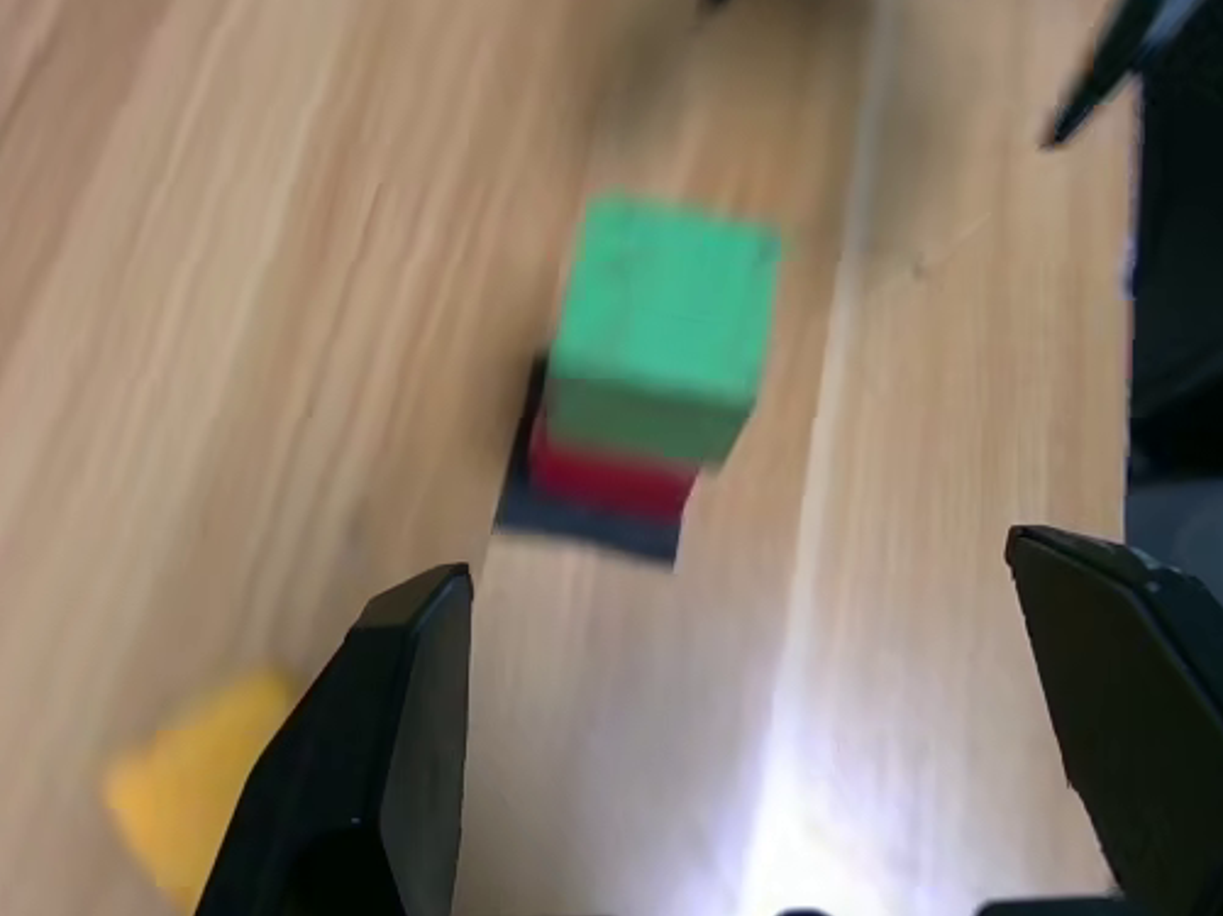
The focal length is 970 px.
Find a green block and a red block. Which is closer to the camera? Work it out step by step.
Green block: pixel (665, 326), depth: about 18.7 cm
Red block: pixel (601, 479), depth: about 23.8 cm
Compare the depths: 18.7 < 23.8
Answer: green block
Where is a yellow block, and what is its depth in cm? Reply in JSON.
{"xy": [172, 792], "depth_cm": 18.9}
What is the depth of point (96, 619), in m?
0.235
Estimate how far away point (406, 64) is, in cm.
29.2
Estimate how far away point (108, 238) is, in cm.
26.5
